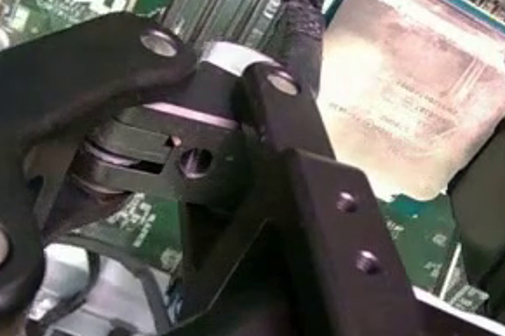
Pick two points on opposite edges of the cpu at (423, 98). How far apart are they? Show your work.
Real size ≈ 4.1 cm
Edge pixels: (324, 38), (488, 137)
Apparent size = √((488 − 324)² + (137 − 38)²) = 192 px
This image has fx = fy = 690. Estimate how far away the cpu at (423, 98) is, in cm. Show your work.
Depth = focal length × real size / apparent size = 690 × 4.1 / 192 = 14.7 cm
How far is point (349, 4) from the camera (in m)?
0.134
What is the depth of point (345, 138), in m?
0.148
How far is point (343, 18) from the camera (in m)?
0.135
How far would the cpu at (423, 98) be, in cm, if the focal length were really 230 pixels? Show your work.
Depth = focal length × real size / apparent size = 230 × 4.1 / 192 = 4.9 cm
